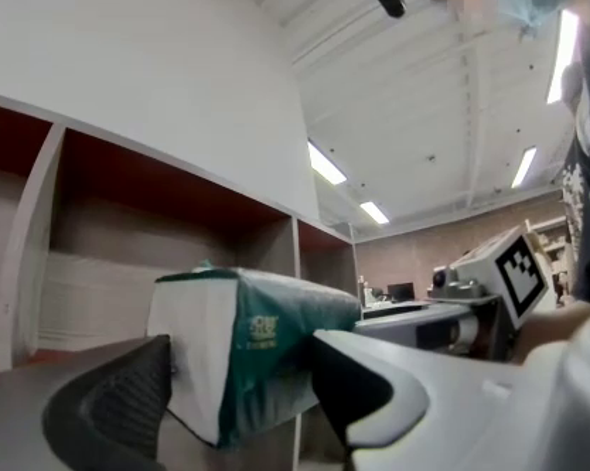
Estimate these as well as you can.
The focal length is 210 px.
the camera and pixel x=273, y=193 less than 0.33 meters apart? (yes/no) No.
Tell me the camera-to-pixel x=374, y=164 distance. ~2.93 meters.
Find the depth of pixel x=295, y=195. ~0.62 meters.
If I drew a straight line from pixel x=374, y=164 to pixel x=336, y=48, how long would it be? ~1.79 meters.
